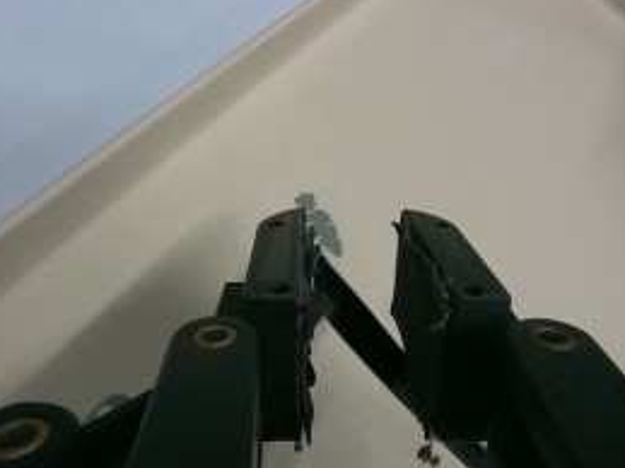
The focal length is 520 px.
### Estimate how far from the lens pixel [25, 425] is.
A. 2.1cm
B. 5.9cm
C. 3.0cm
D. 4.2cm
B

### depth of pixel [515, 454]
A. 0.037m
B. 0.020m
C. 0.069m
C

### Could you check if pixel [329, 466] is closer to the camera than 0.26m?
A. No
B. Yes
B

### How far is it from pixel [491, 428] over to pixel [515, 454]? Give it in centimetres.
0.7cm

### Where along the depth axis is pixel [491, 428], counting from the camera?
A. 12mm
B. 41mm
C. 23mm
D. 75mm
D

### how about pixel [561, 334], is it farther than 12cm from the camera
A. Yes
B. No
B

